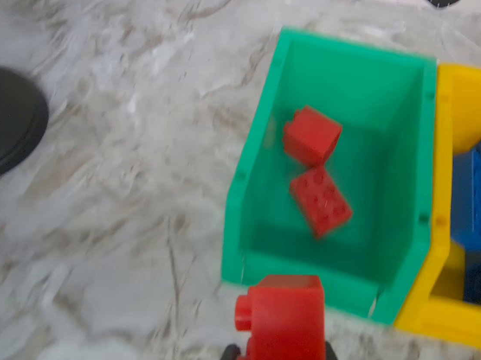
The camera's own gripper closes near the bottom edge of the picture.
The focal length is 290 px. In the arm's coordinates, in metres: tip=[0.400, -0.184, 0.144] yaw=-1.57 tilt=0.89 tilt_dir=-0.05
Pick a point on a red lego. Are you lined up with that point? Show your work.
Red lego: at (285, 342)
Where the gripper would land if it went straight down: (277, 358)
Error right in the image ≈ 0.000 m
Error up in the image ≈ 0.005 m
Image right, in the arm's axes = (cos(yaw), sin(yaw)) = (cos(-1.57), sin(-1.57)) = (0.001, -1.000)
Image up, in the arm's axes = (-sin(yaw), cos(yaw)) = (1.000, 0.001)
Move = error right × image right + error up × image up = 0.000 × (0.001, -1.000) + 0.005 × (1.000, 0.001) = (0.005, 0.000) m
Target = tip + move = (0.400, -0.184) + (0.005, 0.000) = (0.405, -0.184) m
Length of the move = √(0.005² + 0.000²) = 0.005 m
Lined up (within 0.02 m)? 0.005 < 0.02, so yes
